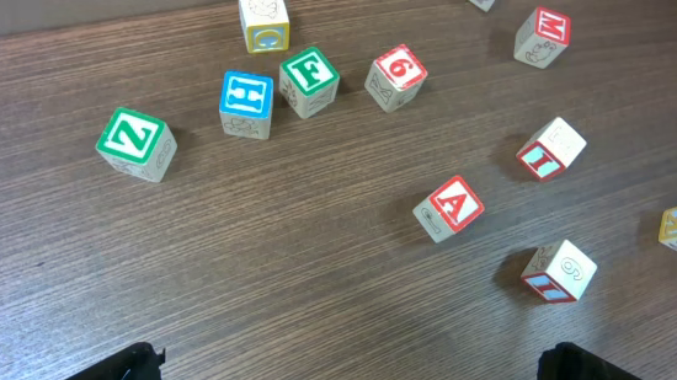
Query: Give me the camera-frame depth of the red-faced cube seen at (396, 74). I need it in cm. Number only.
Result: 27.2
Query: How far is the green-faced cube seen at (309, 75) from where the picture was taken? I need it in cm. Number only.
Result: 25.8
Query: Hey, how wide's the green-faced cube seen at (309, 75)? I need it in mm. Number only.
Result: 39
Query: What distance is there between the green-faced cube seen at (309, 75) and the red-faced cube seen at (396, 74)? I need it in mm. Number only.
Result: 60
